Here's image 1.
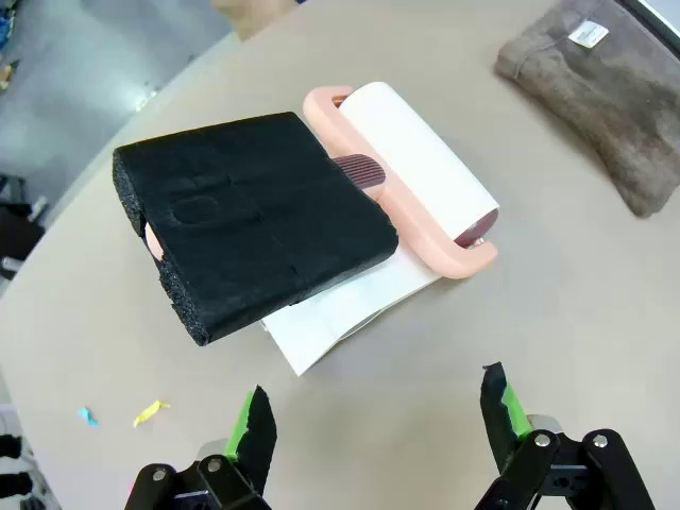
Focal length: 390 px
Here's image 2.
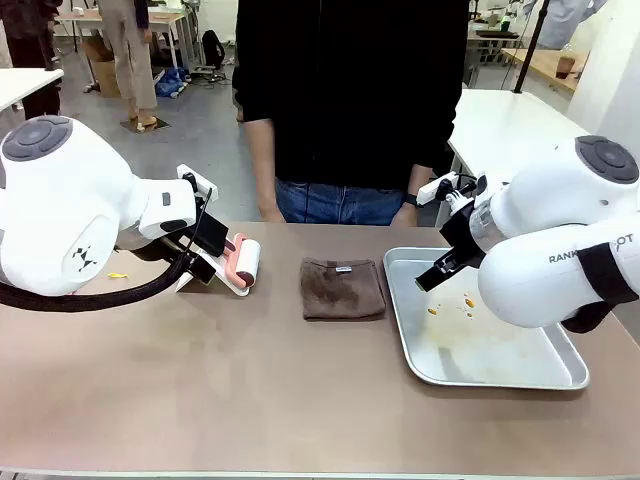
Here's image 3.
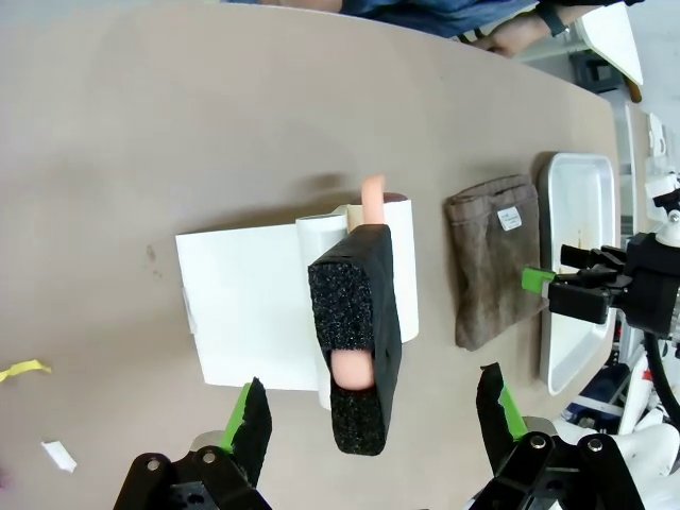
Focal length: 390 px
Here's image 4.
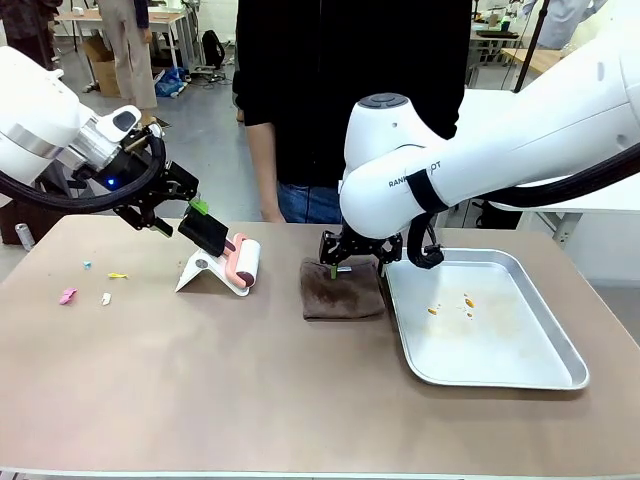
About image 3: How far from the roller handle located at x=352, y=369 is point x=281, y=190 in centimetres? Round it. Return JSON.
{"answer_cm": 17}
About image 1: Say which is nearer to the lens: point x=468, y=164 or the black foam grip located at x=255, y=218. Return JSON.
{"answer": "black foam grip located at x=255, y=218"}
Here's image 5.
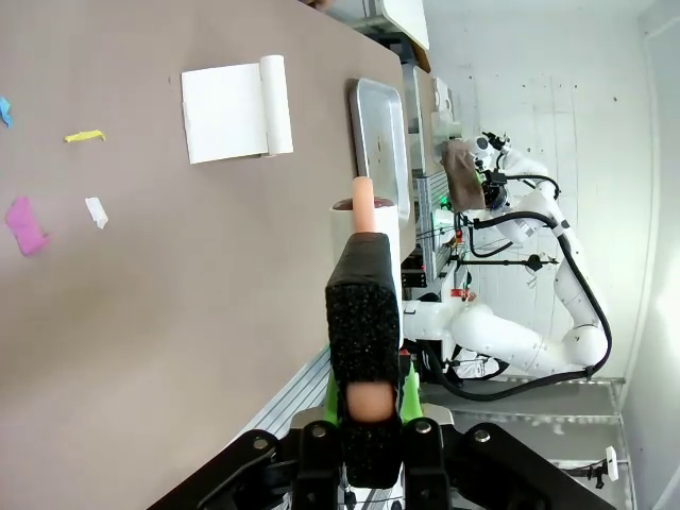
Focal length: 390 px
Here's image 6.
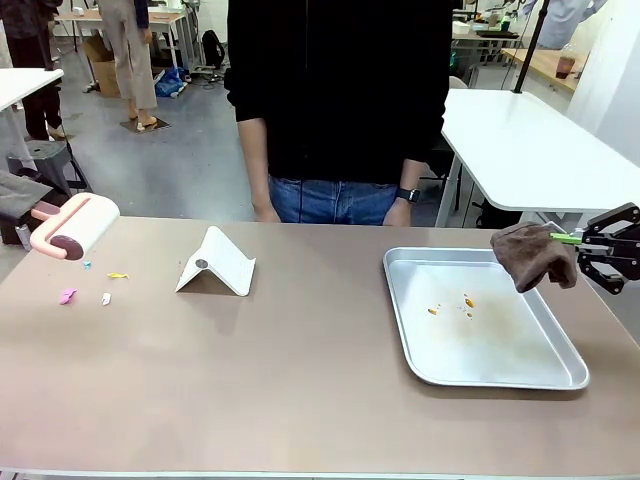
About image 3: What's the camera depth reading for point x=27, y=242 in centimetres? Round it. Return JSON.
{"answer_cm": 18}
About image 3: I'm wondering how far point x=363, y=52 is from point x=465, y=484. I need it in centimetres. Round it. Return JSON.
{"answer_cm": 53}
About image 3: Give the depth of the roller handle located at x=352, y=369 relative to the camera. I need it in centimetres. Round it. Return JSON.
{"answer_cm": 13}
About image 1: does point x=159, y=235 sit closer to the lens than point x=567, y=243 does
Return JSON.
{"answer": true}
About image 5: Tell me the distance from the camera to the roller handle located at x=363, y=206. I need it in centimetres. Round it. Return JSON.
{"answer_cm": 17}
